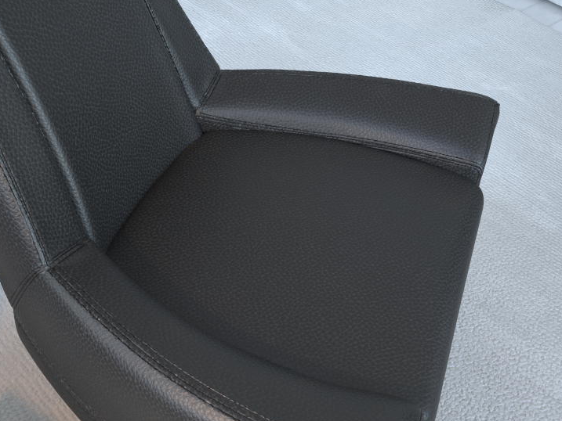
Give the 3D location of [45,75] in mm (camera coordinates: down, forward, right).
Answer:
(-178, 926, -308)

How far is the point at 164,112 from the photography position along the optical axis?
1175mm

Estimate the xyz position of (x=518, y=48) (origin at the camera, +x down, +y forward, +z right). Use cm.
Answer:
(-55, 231, 81)

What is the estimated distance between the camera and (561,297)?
59.1 inches

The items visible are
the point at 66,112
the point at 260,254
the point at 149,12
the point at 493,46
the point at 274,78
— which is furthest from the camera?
the point at 493,46

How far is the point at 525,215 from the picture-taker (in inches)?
66.6

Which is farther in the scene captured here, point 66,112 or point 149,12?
point 149,12

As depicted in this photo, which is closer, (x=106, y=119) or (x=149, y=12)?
(x=106, y=119)

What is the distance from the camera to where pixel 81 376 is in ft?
2.98

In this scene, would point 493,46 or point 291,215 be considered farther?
point 493,46

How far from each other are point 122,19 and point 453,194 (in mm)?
609

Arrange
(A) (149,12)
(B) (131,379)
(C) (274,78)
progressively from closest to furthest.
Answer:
(B) (131,379)
(A) (149,12)
(C) (274,78)

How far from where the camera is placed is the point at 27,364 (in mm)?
1296

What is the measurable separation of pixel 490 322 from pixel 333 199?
520 millimetres

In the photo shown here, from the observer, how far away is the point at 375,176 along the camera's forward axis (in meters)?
1.19

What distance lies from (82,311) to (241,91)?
552mm

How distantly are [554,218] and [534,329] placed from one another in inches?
15.1

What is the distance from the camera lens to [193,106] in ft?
4.09

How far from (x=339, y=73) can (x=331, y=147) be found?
0.51ft

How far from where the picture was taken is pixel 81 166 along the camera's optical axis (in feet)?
3.25

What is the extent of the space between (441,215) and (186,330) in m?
0.48

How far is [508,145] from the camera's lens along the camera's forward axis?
1.90 meters

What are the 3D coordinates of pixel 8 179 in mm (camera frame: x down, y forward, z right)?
(-38, 873, -334)
